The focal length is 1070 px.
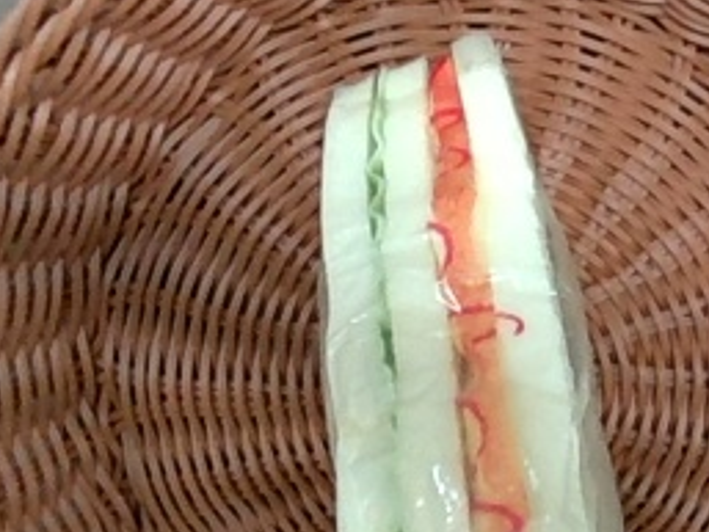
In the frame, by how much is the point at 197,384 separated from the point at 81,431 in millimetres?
35

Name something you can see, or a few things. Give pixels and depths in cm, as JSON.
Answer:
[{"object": "round reddish-brown wicker basket", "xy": [56, 177], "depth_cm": 29.2}, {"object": "sandwich", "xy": [459, 395], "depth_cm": 20.9}]

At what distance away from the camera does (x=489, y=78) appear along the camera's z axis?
0.825 feet

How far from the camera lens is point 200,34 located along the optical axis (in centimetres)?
28.6

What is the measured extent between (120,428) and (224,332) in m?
0.04

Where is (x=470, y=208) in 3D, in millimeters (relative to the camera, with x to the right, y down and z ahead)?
(25, -13, 230)

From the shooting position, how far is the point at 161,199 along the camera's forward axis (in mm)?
311

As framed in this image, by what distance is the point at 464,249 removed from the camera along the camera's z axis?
0.739ft

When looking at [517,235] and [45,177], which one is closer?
[517,235]

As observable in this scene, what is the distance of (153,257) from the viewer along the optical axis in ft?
1.03

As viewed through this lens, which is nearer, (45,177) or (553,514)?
(553,514)

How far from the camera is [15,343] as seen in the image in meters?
0.30

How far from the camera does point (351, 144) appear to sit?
0.25 m

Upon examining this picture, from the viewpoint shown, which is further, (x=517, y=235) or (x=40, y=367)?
(x=40, y=367)

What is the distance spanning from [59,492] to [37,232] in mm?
73

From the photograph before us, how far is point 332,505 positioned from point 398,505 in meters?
0.11

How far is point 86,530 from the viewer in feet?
1.04

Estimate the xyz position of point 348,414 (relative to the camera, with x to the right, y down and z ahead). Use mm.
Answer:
(0, 29, 215)
